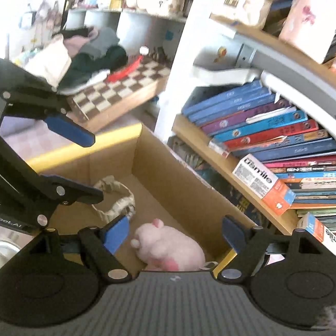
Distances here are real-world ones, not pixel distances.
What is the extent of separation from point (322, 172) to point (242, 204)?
239mm

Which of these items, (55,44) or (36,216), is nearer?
(36,216)

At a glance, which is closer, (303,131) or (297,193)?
(303,131)

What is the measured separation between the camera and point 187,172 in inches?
10.64

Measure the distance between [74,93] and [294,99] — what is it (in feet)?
1.69

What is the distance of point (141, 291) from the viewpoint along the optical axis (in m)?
0.05

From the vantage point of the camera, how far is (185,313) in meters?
0.04

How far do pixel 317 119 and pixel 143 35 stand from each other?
2.389 feet

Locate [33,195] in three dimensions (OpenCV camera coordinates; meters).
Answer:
(-0.080, 0.016, 0.094)

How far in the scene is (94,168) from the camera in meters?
0.29

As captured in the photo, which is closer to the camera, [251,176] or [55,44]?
[251,176]

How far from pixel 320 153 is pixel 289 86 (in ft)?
0.57

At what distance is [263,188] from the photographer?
0.36 m

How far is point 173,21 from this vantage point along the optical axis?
653mm

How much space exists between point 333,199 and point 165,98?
0.45 metres

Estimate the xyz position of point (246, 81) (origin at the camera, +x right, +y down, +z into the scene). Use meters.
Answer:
(0.157, -0.178, 0.342)

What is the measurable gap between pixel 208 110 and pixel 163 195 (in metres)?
0.26

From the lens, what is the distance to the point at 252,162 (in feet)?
1.28

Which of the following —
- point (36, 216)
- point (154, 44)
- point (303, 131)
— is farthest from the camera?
point (154, 44)

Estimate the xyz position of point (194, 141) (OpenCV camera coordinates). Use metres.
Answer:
(0.062, -0.062, 0.457)

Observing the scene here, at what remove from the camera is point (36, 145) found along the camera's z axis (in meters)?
0.37

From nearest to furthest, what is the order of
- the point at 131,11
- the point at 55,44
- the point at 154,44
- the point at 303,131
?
the point at 303,131, the point at 55,44, the point at 131,11, the point at 154,44

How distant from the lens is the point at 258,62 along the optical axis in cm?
48.5
